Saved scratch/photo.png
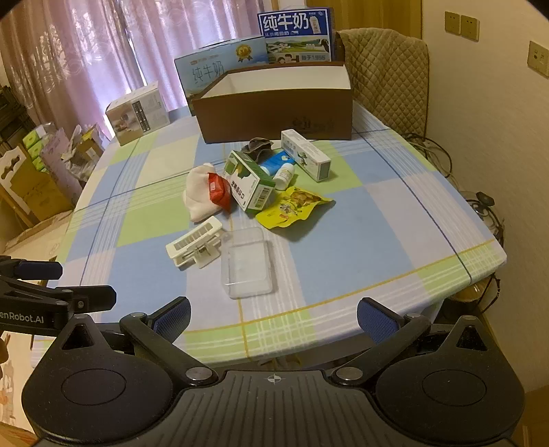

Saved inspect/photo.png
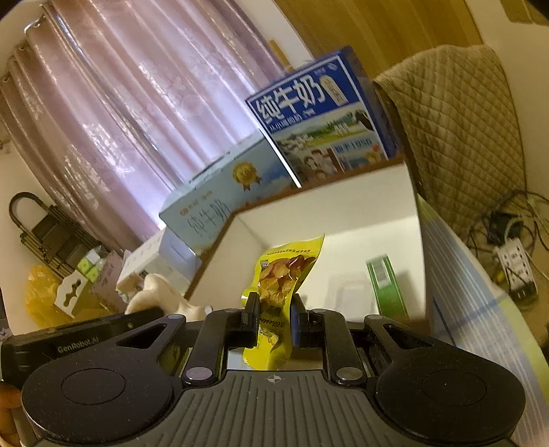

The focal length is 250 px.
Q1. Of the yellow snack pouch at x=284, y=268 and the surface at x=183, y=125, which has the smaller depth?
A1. yellow snack pouch at x=284, y=268

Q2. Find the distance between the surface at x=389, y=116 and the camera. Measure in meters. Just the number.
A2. 0.48

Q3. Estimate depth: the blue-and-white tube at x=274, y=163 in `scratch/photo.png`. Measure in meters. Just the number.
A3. 0.46

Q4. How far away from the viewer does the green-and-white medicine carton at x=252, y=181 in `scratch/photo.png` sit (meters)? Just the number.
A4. 0.37

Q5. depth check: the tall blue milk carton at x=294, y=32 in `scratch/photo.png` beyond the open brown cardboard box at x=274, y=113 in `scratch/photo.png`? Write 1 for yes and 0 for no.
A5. 1

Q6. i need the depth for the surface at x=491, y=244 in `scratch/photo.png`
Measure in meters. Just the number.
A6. 0.29

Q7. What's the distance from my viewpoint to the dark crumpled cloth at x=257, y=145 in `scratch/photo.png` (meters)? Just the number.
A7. 0.46

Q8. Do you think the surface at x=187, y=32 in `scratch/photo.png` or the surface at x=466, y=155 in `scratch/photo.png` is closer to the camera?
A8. surface at x=466, y=155 in `scratch/photo.png`

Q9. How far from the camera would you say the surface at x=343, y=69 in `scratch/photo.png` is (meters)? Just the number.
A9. 0.58

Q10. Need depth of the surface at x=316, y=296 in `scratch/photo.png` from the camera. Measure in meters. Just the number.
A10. 0.30

